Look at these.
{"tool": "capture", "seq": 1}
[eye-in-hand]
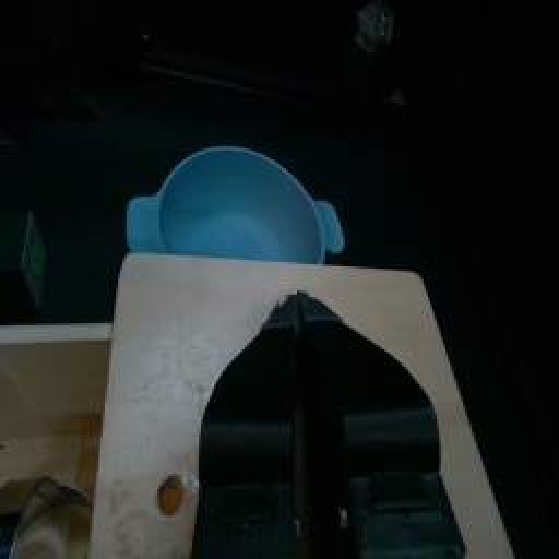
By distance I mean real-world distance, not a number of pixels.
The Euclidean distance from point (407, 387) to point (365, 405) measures 1.2 centimeters.
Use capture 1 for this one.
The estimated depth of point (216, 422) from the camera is 7.3 centimeters.
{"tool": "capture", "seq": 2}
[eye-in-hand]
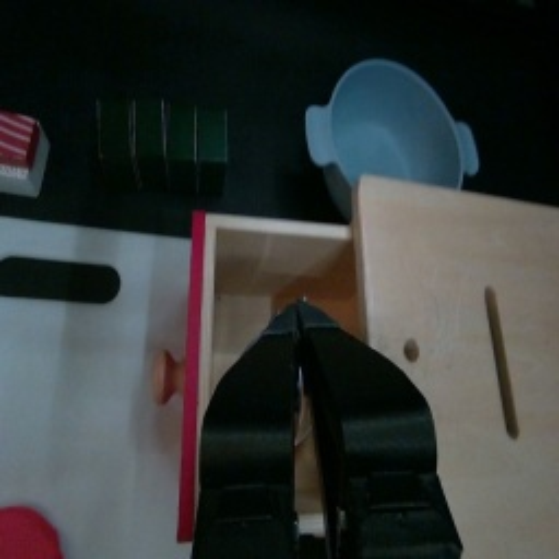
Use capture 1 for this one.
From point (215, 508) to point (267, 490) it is 1.1 centimeters.
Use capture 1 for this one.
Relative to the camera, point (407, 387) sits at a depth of 7.9 centimeters.
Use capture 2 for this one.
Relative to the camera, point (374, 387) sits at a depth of 8.1 centimeters.
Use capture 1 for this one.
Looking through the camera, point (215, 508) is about 6.8 centimeters away.
